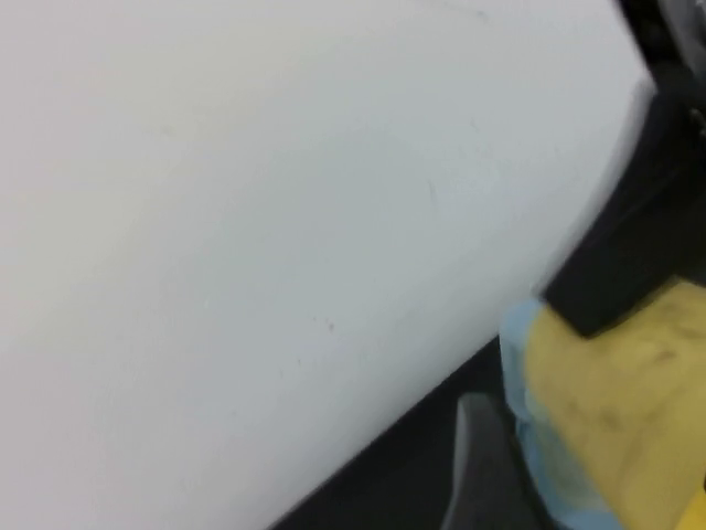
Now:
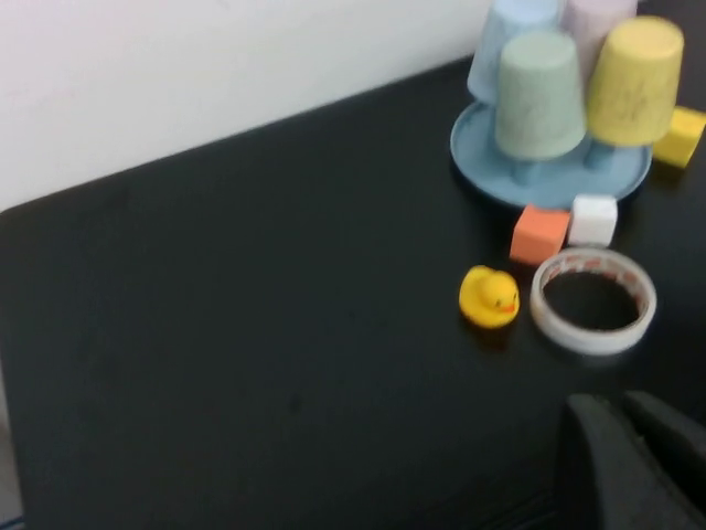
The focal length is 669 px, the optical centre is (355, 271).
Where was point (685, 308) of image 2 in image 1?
out of view
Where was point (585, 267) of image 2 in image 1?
out of view
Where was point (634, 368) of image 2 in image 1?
out of view
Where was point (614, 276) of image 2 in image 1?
out of view
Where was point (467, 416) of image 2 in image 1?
out of view
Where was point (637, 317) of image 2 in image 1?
out of view
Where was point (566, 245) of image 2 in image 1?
out of view
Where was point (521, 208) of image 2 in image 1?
out of view
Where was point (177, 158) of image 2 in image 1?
out of view
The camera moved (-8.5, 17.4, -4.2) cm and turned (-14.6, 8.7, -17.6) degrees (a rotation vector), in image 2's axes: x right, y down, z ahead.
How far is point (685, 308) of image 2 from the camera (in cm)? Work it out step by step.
Same point in image 1: out of view, so can't triangulate
Depth ≈ 51.9 cm
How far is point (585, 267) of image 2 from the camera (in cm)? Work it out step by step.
Same point in image 1: out of view, so can't triangulate
Depth ≈ 54.8 cm
